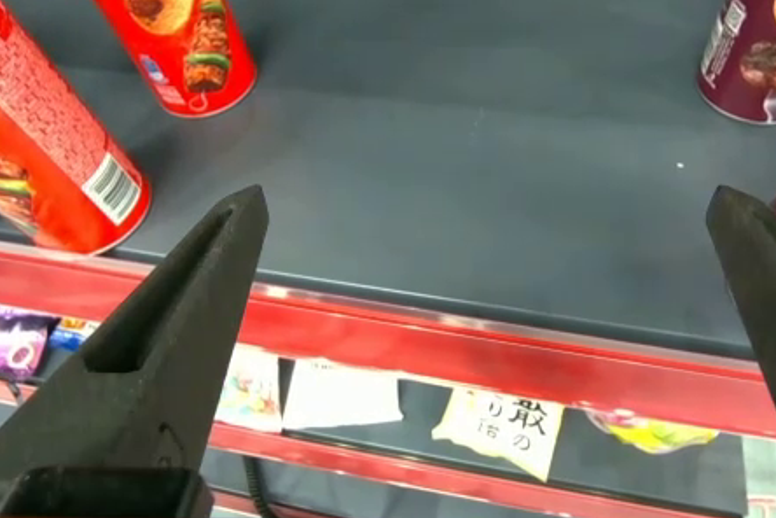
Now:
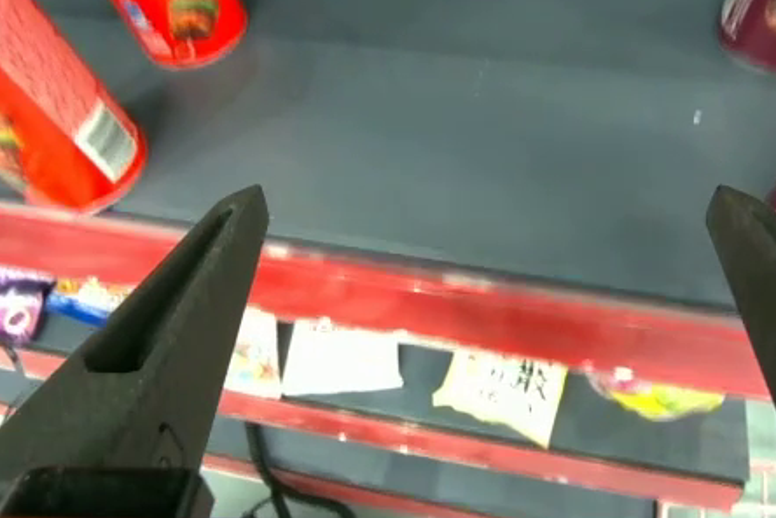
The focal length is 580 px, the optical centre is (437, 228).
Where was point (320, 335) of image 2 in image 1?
[321, 372]
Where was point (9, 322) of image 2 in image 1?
[13, 358]
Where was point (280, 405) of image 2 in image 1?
[280, 439]
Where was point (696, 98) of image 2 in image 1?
[680, 146]
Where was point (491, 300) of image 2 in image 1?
[489, 337]
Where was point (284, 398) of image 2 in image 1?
[284, 432]
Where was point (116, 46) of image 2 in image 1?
[125, 94]
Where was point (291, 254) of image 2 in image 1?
[289, 293]
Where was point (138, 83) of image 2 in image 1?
[145, 130]
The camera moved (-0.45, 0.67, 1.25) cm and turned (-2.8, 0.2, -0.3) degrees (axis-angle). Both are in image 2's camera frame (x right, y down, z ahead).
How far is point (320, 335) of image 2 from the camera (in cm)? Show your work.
Match in image 1: (321, 372)
Lens distortion: small
Corrected for the turn = (321, 372) rotated by (2.8, -0.2, 0.3) degrees = (319, 342)
Parallax in y = 342 - 335 = 7 px, too small to triangulate
Depth ~ 66.2 cm
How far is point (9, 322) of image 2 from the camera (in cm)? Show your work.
Match in image 1: (13, 358)
Lens distortion: small
Corrected for the turn = (13, 358) rotated by (2.8, -0.2, 0.3) degrees = (13, 327)
Parallax in y = 327 - 322 = 5 px, too small to triangulate
Depth ~ 71.4 cm
